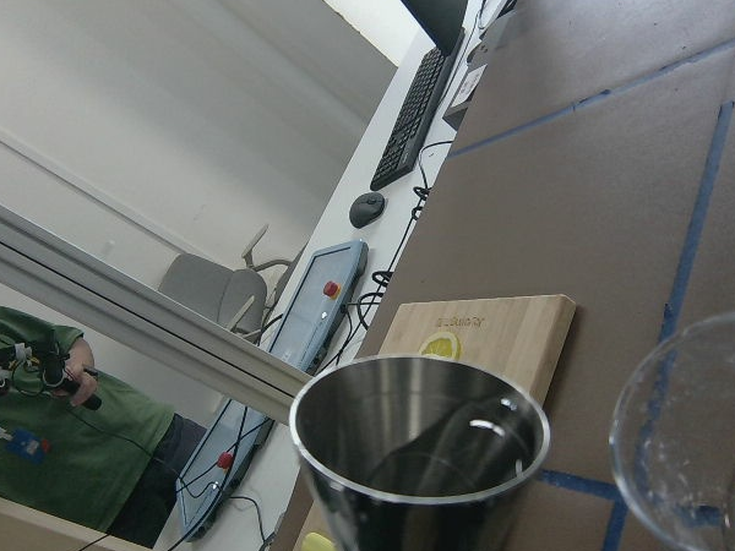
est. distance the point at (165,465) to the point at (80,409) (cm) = 26.2
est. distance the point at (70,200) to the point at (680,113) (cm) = 238.0
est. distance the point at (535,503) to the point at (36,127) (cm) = 251.1
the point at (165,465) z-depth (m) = 1.480
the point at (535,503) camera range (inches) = 15.8
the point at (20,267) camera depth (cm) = 52.8
